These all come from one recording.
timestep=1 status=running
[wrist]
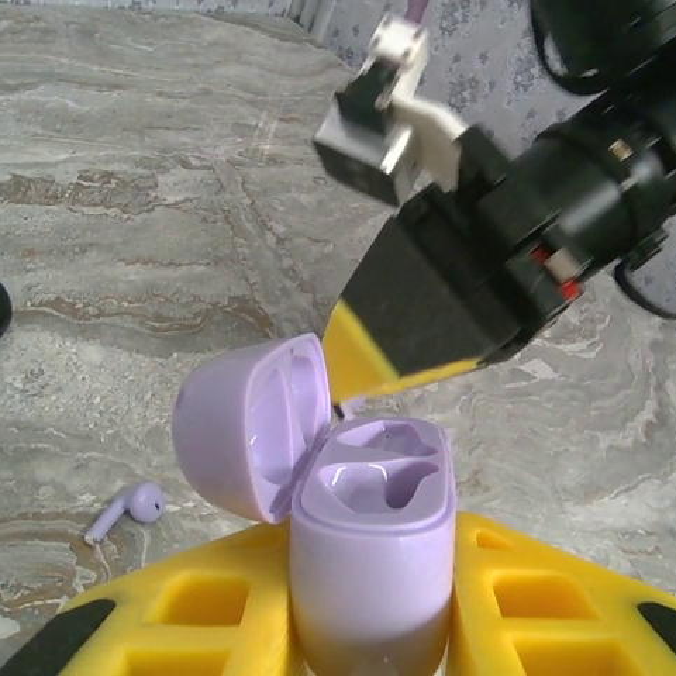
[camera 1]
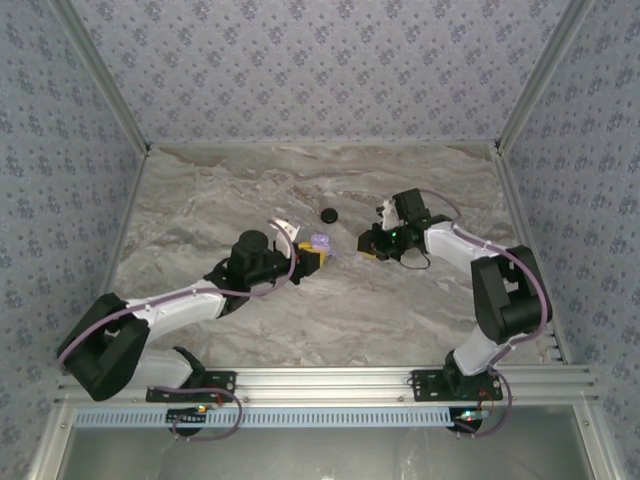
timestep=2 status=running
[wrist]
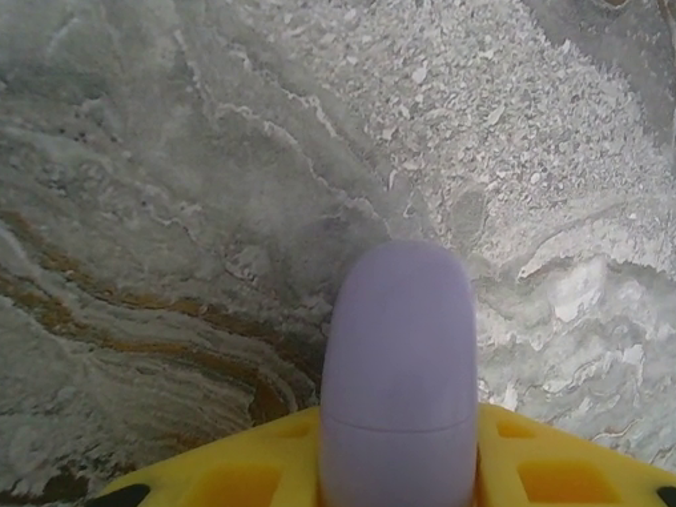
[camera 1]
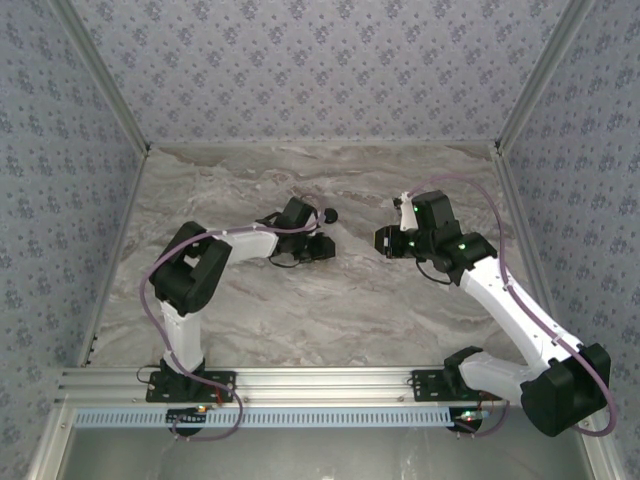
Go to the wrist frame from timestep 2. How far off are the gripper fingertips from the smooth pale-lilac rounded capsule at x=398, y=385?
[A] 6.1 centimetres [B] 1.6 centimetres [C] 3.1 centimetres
C
